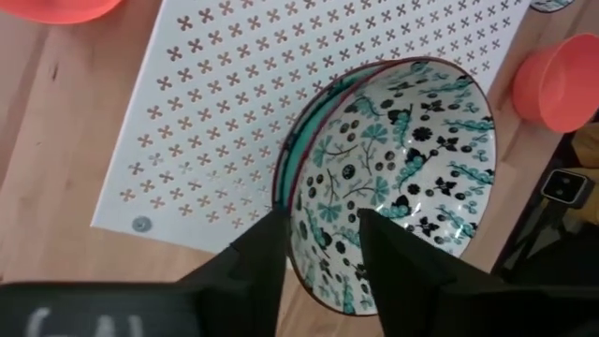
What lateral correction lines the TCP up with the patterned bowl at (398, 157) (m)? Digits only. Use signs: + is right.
+0.049
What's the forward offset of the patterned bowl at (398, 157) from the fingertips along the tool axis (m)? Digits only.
0.081
